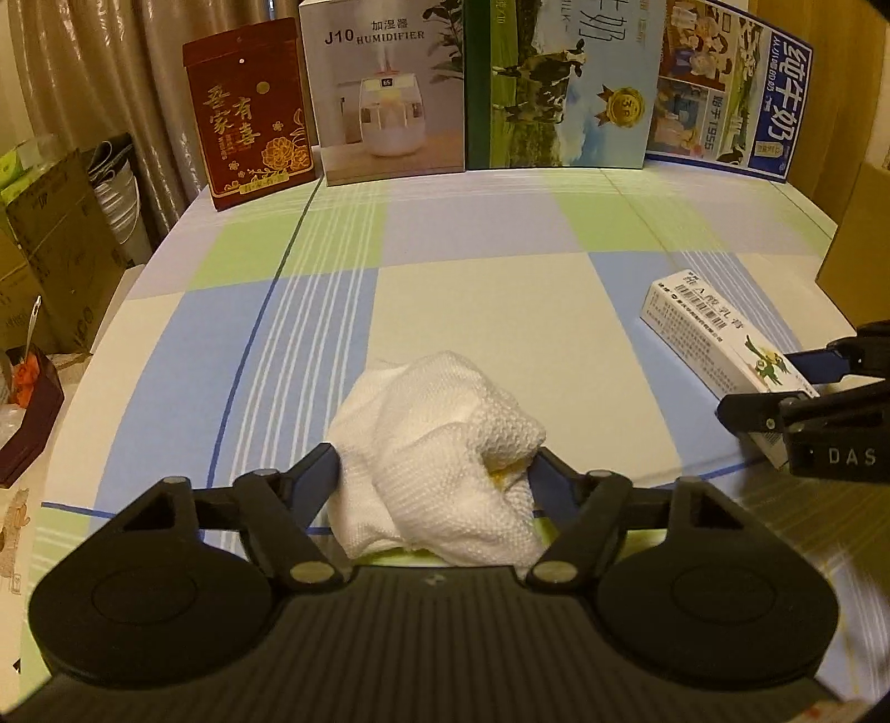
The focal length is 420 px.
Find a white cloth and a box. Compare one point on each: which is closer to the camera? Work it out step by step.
White cloth: pixel (418, 432), depth ≈ 12.4 cm
Box: pixel (700, 325), depth ≈ 18.7 cm
Comparison: 12.4 < 18.7
Closer: white cloth
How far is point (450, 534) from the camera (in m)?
0.11
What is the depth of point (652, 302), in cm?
21.6
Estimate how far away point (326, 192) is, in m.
0.36
